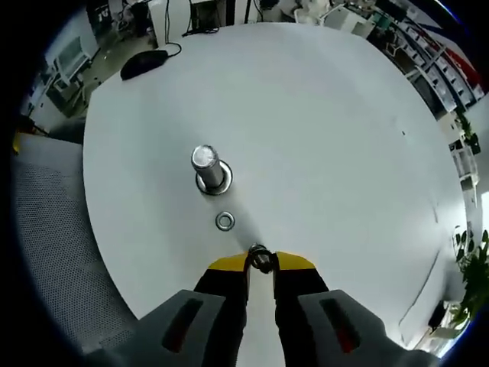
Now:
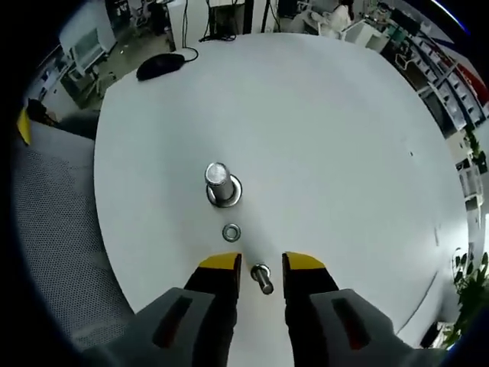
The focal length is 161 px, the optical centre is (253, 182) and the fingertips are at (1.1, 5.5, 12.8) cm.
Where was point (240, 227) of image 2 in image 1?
[234, 214]
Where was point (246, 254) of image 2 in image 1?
[242, 242]
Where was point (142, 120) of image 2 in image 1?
[128, 117]
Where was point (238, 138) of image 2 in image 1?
[224, 125]
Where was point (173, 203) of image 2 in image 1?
[163, 196]
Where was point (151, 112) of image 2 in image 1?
[136, 108]
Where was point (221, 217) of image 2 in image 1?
[212, 205]
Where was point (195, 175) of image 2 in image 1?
[184, 165]
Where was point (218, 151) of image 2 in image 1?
[205, 140]
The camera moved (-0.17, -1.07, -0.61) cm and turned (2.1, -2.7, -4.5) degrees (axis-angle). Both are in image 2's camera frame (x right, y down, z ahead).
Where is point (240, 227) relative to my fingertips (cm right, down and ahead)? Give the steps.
Match in image 1: (234, 214)
Lens distortion: small
Without the rotation = (234, 214) rotated by (-2.1, 2.7, 4.5) degrees = (239, 219)
Parallax in y = 219 - 227 = -8 px, too small to triangulate
Estimated depth ≈ 17.6 cm
Right of the camera = (x - centre x) × depth / focal length = (240 - 253) × 17.6 / 161 = -1.4 cm
Down from the camera = (y - centre y) × depth / focal length = (227 - 182) × 17.6 / 161 = 4.9 cm
Offset = (right, down, depth) - fingertips = (-1.4, 4.9, 17.6) - (1.1, 5.5, 12.8) = (-2.5, -0.6, 4.8) cm
Is that point where the fingertips would close? no
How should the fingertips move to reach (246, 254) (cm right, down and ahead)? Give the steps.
Match in image 1: (242, 242)
Lens distortion: small
Without the rotation = (242, 242) rotated by (-2.1, 2.7, 4.5) degrees = (245, 248)
Parallax in y = 248 - 254 = -6 px, too small to triangulate
Estimated depth ≈ 16.8 cm
Right of the camera ≈ -0.8 cm
Down from the camera ≈ 8.0 cm
Offset = (right, down, depth) - fingertips = (-0.8, 8.0, 16.8) - (1.1, 5.5, 12.8) = (-1.9, 2.5, 4.0) cm
Is that point where the fingertips would close? no
